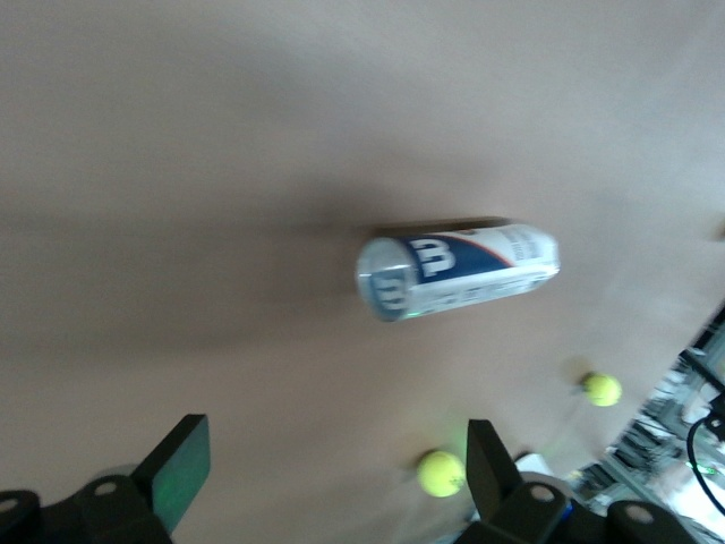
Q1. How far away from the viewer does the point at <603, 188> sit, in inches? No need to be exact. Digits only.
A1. 23

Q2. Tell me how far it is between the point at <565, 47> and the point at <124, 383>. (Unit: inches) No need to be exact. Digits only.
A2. 19

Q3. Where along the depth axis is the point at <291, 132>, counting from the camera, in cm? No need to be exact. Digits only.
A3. 31

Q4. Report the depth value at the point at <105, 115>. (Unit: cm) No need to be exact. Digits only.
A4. 24

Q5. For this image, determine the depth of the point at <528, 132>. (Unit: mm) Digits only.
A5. 441

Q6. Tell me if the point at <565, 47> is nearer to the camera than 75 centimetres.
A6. yes

